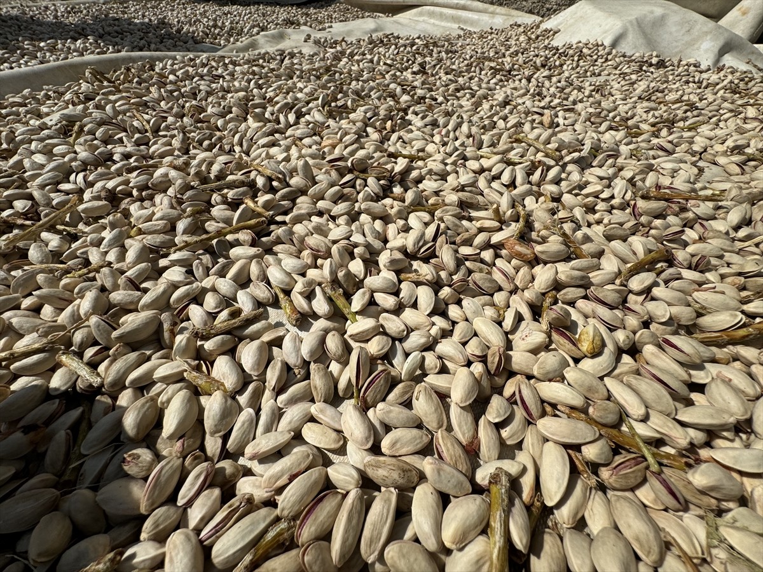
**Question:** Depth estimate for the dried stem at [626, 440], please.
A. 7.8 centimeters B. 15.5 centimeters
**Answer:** B

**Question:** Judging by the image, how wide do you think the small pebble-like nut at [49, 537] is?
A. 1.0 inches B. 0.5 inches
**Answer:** B

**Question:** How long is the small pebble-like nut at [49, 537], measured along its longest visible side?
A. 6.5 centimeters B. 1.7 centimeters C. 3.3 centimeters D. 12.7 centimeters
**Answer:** B

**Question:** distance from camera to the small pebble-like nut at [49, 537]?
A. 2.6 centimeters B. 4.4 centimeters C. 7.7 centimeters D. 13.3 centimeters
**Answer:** D

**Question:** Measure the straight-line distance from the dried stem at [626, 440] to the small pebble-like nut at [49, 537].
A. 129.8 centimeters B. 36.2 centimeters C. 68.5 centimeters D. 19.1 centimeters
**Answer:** D

